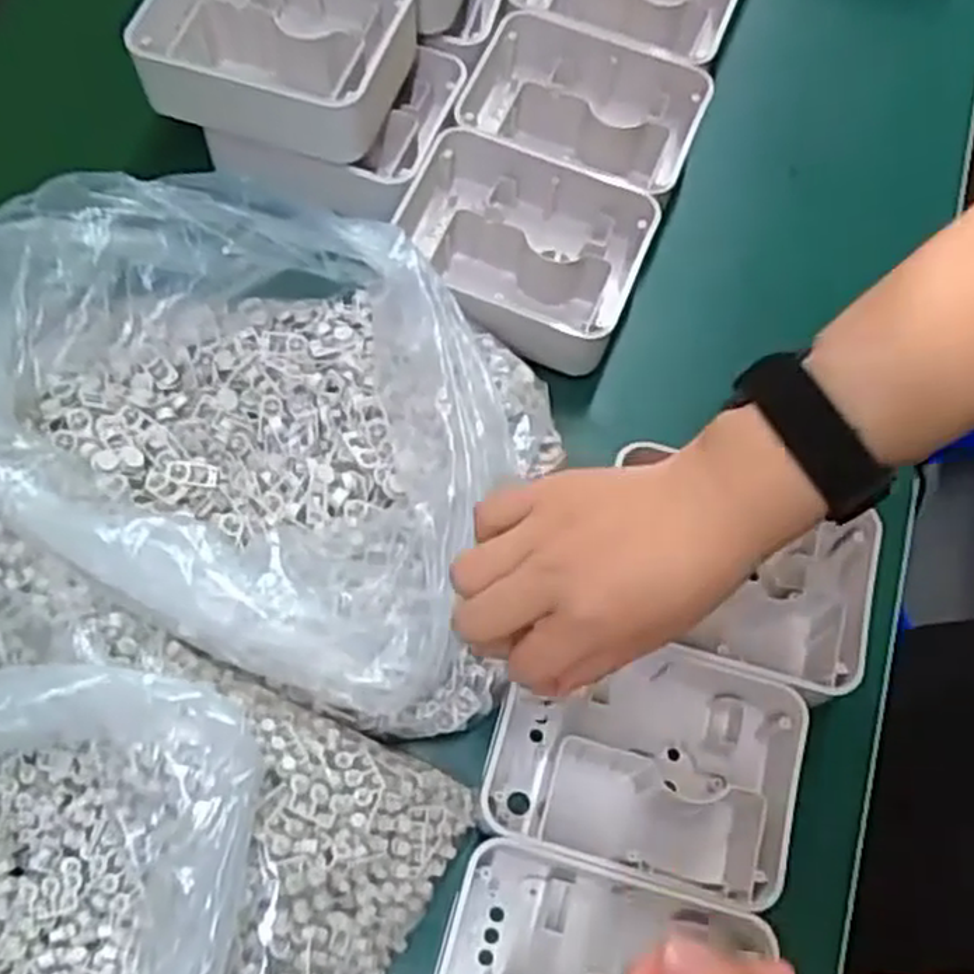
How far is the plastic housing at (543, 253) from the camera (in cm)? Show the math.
Edges: (402, 202), (629, 298)
Physical span ≈ 13.5 cm
Apparent span = sqrt((629 - 402)^2 + (298 - 202)^2) = 246 px
Focal length ≈ 930 px
Depth = focal length * physical span / apparent span = 930 * 13.5 / 246 = 51.0 cm
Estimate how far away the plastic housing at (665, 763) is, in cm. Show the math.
Edges: (500, 712), (796, 804)
Physical span ≈ 14.0 cm
Apparent span = sqrt((796 - 500)^2 + (804 - 712)^2) = 310 px
Depth = focal length * physical span / apparent span = 930 * 14.0 / 310 = 42.0 cm
